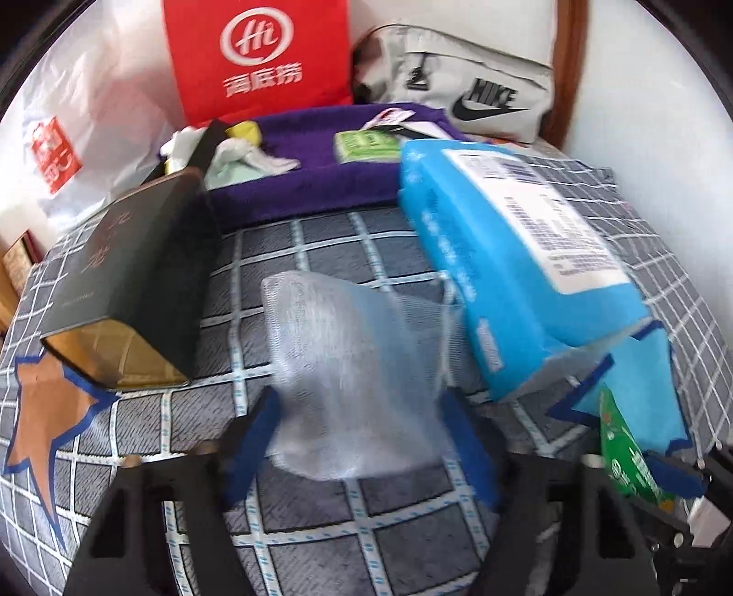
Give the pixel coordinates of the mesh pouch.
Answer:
[348,371]

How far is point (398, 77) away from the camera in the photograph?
11.00 inches

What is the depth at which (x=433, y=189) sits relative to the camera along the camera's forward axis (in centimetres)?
13.4

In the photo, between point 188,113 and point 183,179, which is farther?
point 188,113

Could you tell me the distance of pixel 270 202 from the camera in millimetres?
176

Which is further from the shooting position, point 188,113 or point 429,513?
point 188,113

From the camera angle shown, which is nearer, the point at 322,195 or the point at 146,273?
the point at 146,273

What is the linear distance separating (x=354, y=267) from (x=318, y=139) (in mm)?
217

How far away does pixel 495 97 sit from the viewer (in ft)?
0.926

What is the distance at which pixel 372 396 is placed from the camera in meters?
0.114

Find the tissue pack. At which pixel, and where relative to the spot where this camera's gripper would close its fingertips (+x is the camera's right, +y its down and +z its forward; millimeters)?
[513,266], offset (56, -54, -39)

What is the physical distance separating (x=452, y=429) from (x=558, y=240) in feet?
0.303

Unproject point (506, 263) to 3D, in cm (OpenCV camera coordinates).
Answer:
(5.3, -2.0, 9.3)

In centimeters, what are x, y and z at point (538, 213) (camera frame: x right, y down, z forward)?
(8.4, -5.0, 10.9)

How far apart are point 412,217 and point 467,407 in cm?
13.2

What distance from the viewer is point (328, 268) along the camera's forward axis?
6.46 inches

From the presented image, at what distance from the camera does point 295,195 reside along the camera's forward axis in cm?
17.6

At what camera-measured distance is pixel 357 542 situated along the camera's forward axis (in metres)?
0.084

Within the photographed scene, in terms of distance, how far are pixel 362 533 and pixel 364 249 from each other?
0.154 m
